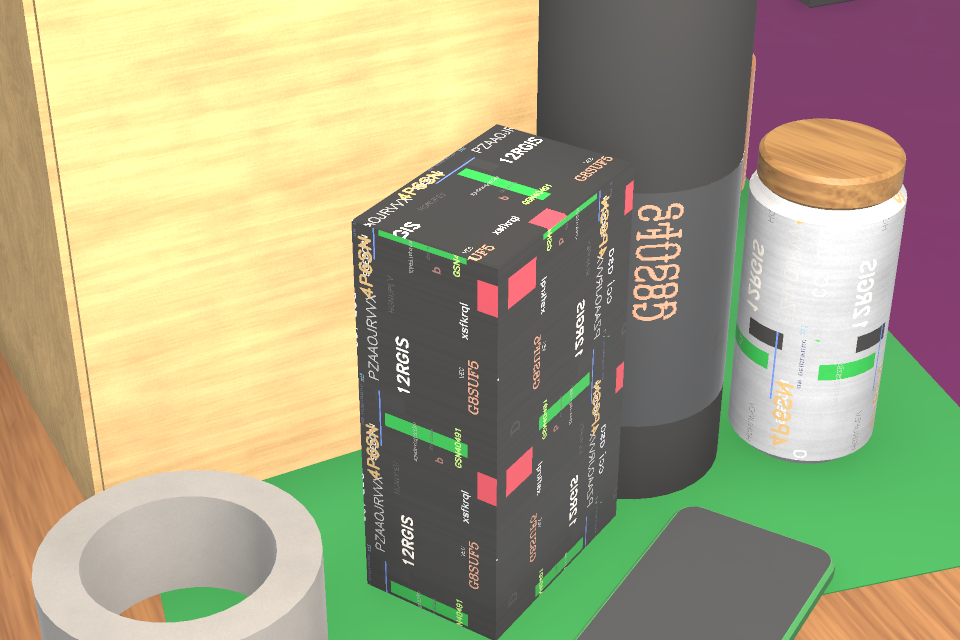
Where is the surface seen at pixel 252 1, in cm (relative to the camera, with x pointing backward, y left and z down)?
(-67.5, 8.9, -12.4)

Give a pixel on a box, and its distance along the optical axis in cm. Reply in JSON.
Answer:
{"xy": [491, 372], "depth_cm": 63.1}

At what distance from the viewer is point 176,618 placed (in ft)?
2.334

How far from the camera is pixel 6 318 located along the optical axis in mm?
841

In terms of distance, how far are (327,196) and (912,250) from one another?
1.977m

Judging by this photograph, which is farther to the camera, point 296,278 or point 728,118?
point 296,278

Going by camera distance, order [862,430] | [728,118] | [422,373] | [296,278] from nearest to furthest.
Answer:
[422,373] → [728,118] → [296,278] → [862,430]

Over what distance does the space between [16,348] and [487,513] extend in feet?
0.955

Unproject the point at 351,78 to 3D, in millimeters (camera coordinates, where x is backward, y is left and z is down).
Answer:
(-713, 53, -100)

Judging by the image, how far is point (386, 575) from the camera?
2.358 feet

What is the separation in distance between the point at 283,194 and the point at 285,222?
0.044ft

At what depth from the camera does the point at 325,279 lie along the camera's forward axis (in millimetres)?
755

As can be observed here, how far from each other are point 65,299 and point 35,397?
13.8 cm

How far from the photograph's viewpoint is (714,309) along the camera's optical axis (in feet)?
2.440

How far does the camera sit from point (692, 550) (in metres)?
0.736

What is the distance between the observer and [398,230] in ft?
2.063

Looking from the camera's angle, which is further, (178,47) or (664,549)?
(664,549)

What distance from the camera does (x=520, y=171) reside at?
669 millimetres
